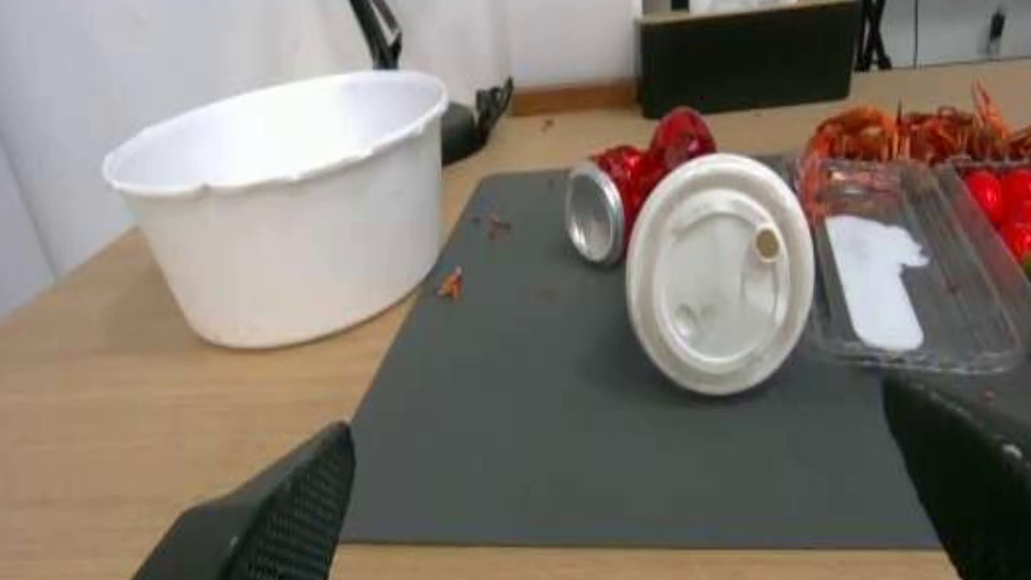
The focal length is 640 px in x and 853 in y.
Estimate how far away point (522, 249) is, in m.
0.490
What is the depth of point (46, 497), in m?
0.336
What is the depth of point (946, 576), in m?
0.236
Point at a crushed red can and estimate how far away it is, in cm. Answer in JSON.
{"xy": [611, 185], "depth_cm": 42.6}
